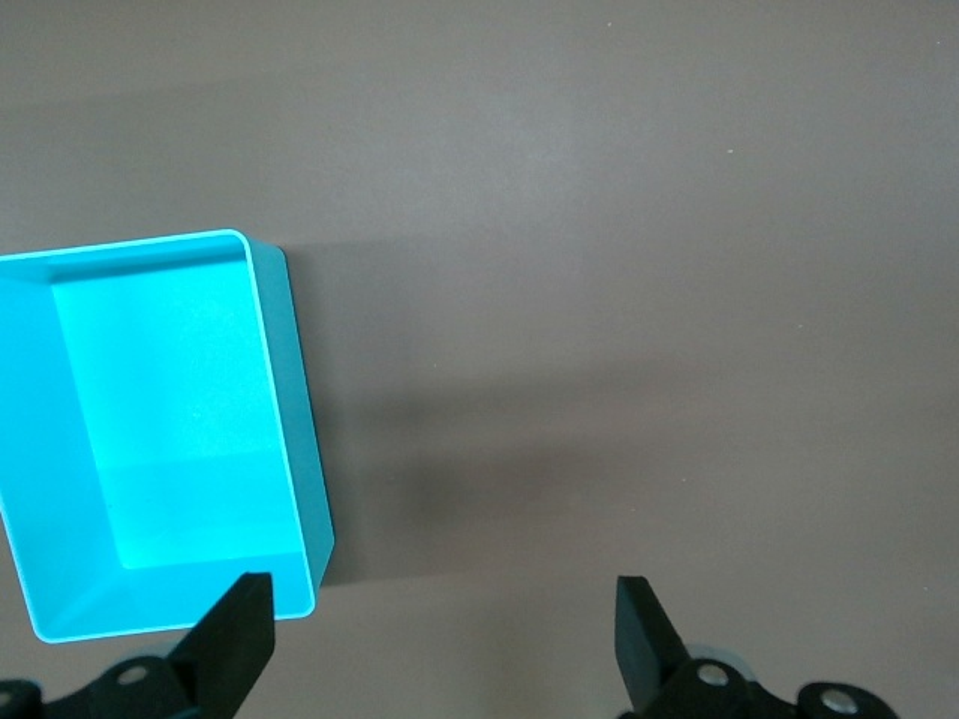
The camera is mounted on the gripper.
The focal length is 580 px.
Prompt: Report the depth value at the bin @ <300, 405>.
(1) 51 centimetres
(2) 104 centimetres
(3) 25 centimetres
Response: (1) 51 centimetres

Prompt: Compared with the jaws, is the bin @ <300, 405> on the left or the right?
(1) left
(2) right
Response: (1) left

